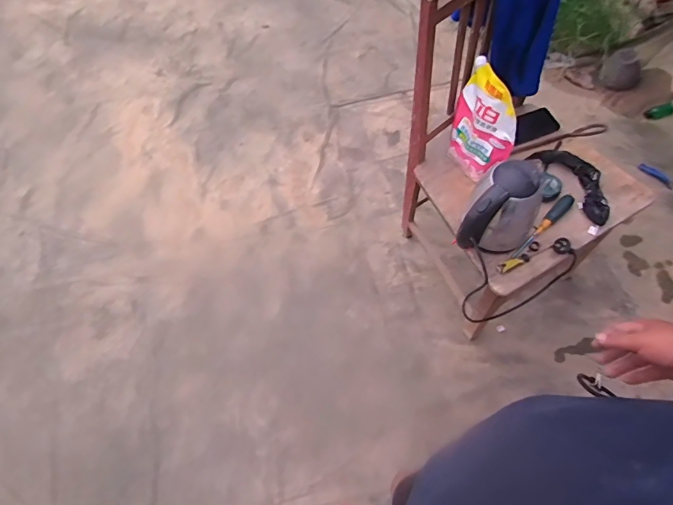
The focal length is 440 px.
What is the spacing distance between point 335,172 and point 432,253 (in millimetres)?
529

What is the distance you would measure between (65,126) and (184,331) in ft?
3.652

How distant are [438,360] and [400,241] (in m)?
0.427

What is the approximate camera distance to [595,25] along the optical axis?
5.457 feet

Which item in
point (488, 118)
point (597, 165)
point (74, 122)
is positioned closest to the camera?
point (488, 118)

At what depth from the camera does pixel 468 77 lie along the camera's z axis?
101.6 cm

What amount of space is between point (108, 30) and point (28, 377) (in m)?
1.626

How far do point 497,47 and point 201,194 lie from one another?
1176 millimetres

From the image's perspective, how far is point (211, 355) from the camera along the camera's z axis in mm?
1443

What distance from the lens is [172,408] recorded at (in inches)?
53.35

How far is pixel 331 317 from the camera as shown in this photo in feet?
4.943

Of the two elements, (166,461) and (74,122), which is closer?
(166,461)

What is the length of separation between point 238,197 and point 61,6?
163.0 cm

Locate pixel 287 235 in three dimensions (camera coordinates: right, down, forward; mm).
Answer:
(-177, -61, 1586)

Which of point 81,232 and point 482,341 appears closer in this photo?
point 482,341

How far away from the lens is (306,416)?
51.86 inches

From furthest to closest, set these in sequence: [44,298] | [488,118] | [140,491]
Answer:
[44,298] > [140,491] > [488,118]

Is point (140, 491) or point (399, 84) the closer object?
point (140, 491)

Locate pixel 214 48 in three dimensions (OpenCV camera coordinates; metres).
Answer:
(-0.562, -0.940, 2.028)

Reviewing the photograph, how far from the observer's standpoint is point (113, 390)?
4.525 feet

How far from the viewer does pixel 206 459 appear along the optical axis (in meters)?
1.286

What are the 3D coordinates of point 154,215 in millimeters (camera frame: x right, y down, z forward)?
(-688, -140, 1667)

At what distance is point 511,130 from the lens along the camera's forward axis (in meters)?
0.933
